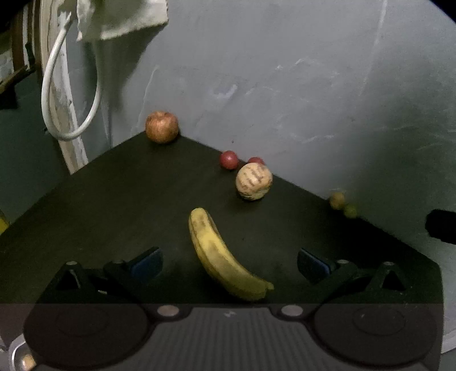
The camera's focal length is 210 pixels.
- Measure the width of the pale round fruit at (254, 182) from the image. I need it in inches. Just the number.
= 2.2
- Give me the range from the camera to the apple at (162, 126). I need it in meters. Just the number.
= 0.356
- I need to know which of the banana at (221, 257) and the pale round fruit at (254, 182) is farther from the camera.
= pale round fruit
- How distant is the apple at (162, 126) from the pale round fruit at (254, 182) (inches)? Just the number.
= 8.1
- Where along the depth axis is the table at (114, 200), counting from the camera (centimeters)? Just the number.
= 27.9
